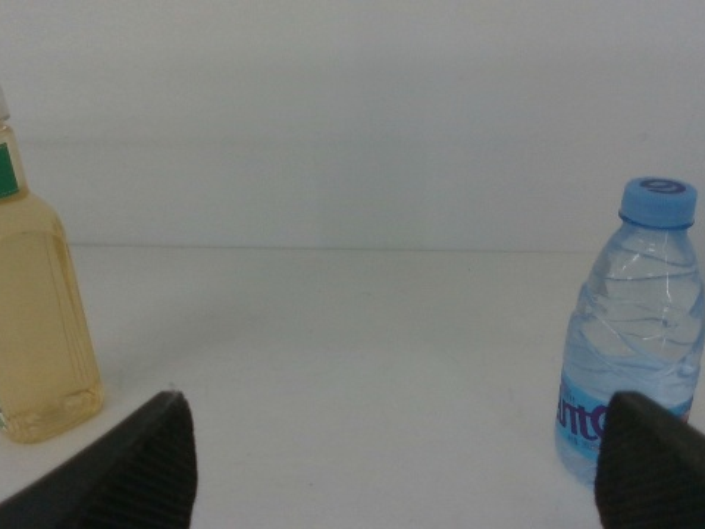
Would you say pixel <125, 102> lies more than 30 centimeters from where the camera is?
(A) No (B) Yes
B

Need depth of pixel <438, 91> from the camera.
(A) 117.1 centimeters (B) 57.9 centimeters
B

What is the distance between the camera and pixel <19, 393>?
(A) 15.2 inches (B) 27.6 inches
A

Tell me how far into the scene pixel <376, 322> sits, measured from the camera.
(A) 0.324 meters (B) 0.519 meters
B

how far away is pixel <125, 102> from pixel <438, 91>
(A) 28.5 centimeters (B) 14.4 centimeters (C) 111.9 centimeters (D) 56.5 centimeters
A

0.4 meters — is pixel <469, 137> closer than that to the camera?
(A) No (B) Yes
A

